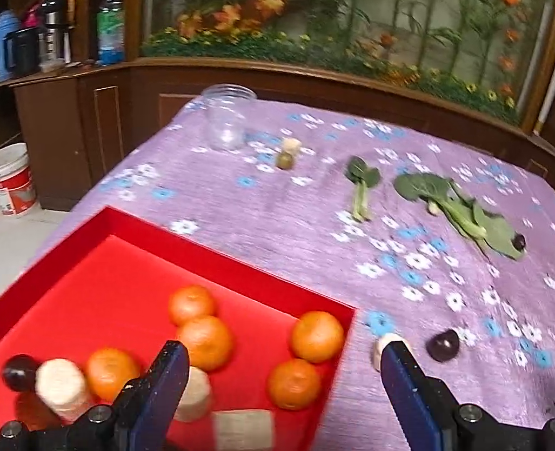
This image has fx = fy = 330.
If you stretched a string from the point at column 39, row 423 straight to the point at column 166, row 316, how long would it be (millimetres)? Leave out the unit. 126
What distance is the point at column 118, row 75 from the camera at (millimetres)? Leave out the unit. 1211
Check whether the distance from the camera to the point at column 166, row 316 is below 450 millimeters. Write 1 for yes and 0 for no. 1
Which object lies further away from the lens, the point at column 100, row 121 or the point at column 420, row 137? point at column 100, row 121
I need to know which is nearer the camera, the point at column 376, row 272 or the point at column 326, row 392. point at column 326, row 392
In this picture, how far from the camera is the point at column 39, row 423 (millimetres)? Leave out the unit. 126
